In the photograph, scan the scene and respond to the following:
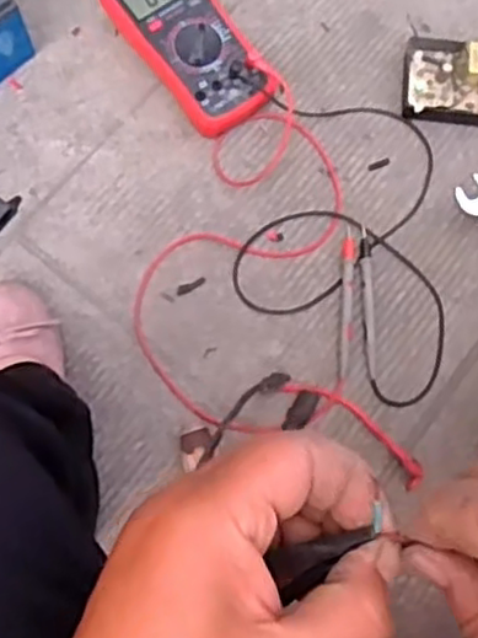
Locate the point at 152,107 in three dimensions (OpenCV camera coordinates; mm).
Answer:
(-84, -206, 791)

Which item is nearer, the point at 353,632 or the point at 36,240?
the point at 353,632

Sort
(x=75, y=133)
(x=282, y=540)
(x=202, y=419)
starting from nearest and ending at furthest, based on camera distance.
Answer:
(x=282, y=540), (x=202, y=419), (x=75, y=133)

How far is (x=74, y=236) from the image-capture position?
76.2 cm

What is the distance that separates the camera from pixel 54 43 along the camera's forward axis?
0.806m

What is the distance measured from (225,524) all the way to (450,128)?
2.133 feet

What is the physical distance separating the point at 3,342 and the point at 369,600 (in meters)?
0.518

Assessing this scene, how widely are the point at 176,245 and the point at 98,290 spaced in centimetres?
8.1

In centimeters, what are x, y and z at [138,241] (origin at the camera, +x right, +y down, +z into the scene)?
(-9.3, -7.2, 76.4)

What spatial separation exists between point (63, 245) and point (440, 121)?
377 millimetres

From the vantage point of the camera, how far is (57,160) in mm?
777

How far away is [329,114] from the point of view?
0.797 meters

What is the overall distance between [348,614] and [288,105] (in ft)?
1.975

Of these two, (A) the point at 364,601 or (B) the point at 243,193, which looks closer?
(A) the point at 364,601

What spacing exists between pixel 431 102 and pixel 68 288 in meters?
0.385

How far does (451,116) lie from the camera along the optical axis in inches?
30.45

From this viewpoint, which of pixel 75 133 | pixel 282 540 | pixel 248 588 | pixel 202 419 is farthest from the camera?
pixel 75 133

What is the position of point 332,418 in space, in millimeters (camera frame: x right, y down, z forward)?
(81, 85, 726)

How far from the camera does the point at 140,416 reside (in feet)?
2.368

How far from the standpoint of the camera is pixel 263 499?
0.236 m

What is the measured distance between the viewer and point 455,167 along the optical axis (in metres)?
0.783

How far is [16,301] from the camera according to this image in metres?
0.712

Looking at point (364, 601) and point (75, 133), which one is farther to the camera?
point (75, 133)
